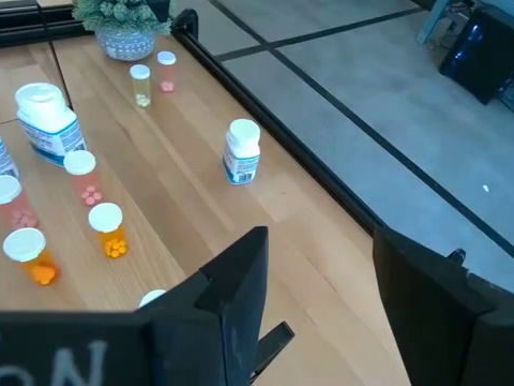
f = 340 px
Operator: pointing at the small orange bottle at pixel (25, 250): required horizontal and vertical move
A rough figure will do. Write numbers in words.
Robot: twenty-two centimetres to the left, eight centimetres down
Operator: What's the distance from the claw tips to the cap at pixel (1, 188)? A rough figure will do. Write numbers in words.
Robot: thirty-two centimetres
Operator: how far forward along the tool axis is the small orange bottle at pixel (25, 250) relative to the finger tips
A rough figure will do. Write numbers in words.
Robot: fourteen centimetres
